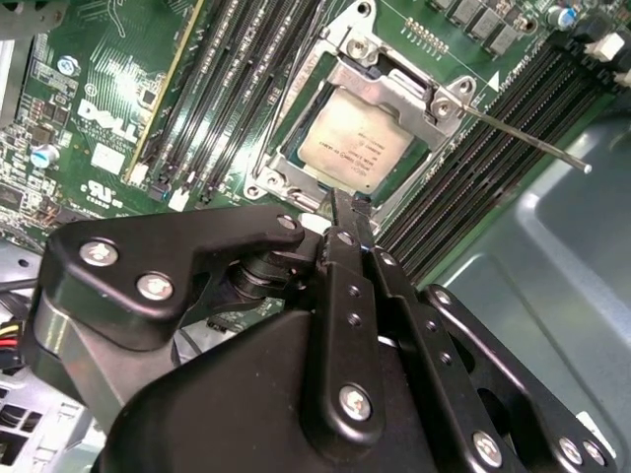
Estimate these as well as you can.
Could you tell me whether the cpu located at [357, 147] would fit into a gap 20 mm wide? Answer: No.
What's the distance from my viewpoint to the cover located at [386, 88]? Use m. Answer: 0.16 m.
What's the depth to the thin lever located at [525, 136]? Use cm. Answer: 13 cm.
